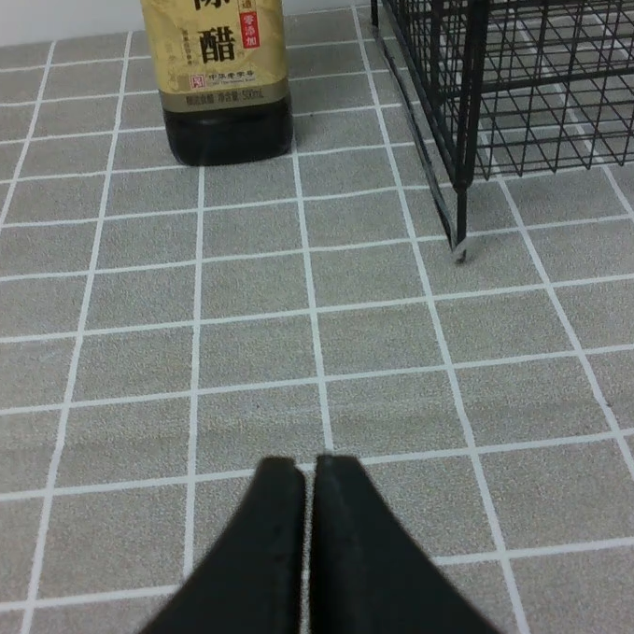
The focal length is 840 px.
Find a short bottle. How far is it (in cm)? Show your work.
Position in the image: (208, 0)
Edges: (154, 65), (285, 52)
Apparent size = √((285 - 154)² + (65 - 52)²) = 132 px
True size ≈ 6.1 cm
Depth = focal length · true size / apparent size = 840 · 6.1 / 132 = 38.8 cm
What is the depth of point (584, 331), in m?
0.331
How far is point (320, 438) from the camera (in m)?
0.298
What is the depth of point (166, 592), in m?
0.256
